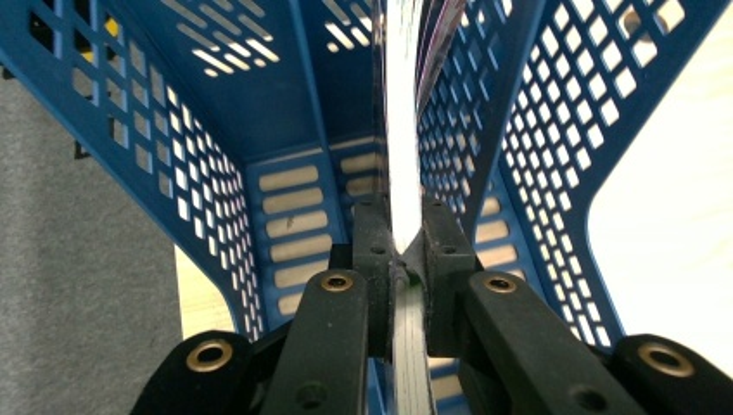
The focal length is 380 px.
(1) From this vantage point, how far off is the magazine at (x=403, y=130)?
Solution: That's 0.096 meters.
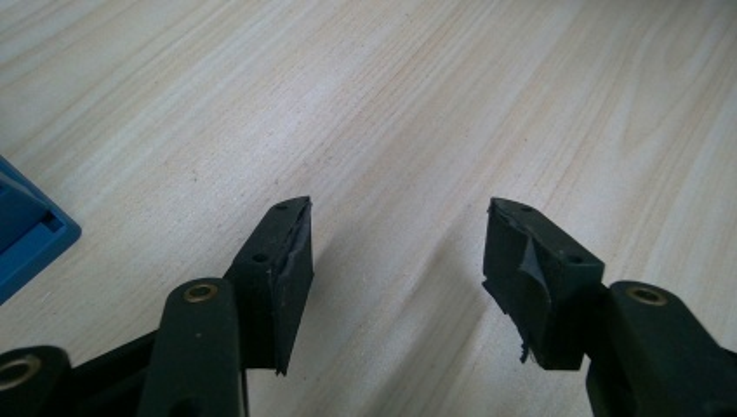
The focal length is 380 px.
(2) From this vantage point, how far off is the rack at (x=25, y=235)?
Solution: That's 0.104 meters.
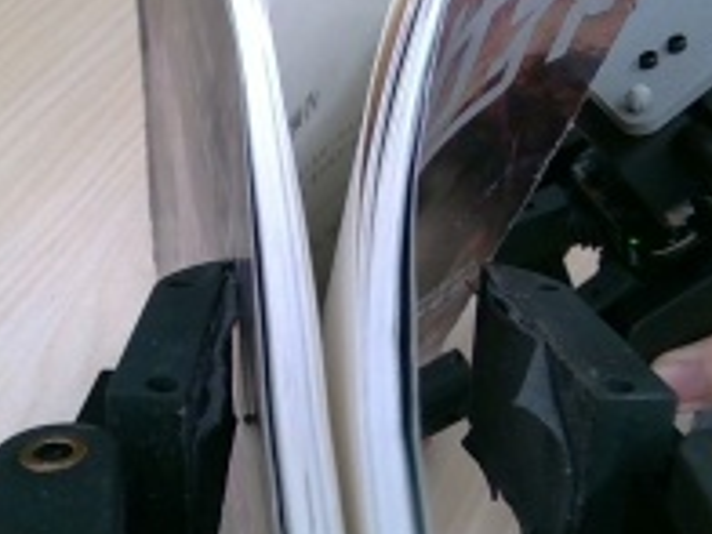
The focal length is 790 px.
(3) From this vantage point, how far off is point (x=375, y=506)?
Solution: That's 0.069 meters.
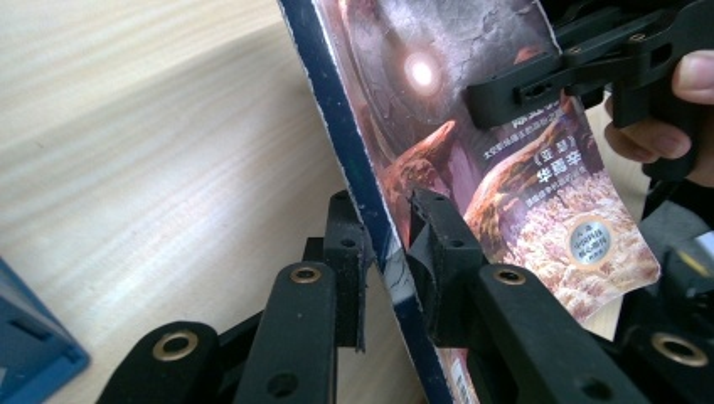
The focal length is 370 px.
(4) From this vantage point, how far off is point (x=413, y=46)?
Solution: That's 0.163 meters.
